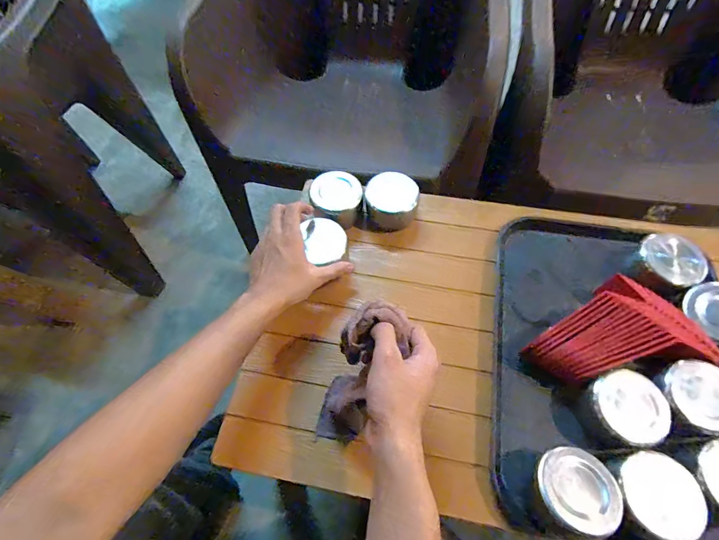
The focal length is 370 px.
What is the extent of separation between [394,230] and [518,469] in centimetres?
36.5

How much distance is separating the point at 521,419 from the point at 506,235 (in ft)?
0.85

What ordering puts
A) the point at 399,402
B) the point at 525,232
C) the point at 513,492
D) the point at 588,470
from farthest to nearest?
the point at 525,232
the point at 513,492
the point at 588,470
the point at 399,402

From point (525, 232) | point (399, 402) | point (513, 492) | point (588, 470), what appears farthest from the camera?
point (525, 232)

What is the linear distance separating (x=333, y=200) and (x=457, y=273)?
217 mm

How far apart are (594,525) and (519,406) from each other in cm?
12.7

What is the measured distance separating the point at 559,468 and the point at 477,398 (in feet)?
0.37

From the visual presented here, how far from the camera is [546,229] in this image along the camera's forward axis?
56.7 cm

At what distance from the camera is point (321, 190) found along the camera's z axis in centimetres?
56.5

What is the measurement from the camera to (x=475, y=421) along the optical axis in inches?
17.59

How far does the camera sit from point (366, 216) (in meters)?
0.58

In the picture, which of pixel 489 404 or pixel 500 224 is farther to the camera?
pixel 500 224

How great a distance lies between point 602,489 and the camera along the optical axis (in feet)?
1.14

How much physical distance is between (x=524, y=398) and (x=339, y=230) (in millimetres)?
342

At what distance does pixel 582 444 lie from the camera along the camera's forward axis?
15.59 inches

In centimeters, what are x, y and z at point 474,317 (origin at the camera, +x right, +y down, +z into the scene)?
(15.8, 6.5, 50.5)

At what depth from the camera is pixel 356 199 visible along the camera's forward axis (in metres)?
0.58

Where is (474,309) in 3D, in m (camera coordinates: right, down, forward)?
(0.161, 0.055, 0.513)

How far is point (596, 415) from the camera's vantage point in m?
0.40

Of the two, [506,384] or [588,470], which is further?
[506,384]

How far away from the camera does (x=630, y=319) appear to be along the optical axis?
43.4cm

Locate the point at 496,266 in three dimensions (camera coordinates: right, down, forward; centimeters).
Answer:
(19.9, -0.6, 53.3)
